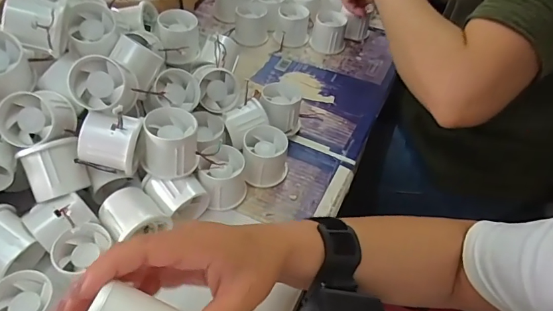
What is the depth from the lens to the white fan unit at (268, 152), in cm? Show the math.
Edge pixels: (265, 124), (265, 188)
True size parallel to the image plane ~ 7.5 cm
Size in the image = 188 - 124 = 64 px
Focal length ~ 420 px
Distance from the camera = focal length * true size / size in the image = 420 * 7.5 / 64 = 49.2 cm
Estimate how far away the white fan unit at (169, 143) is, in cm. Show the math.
Edge pixels: (169, 106), (169, 179)
True size parallel to the image plane ~ 7.3 cm
Size in the image = 179 - 106 = 73 px
Distance from the camera = focal length * true size / size in the image = 420 * 7.3 / 73 = 42.0 cm
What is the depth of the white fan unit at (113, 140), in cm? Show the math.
Edge pixels: (77, 146), (137, 160)
True size parallel to the image plane ~ 6.0 cm
Size in the image = sqrt((137 - 77)**2 + (160 - 146)**2) = 62 px
Distance from the camera = focal length * true size / size in the image = 420 * 6.0 / 62 = 40.6 cm
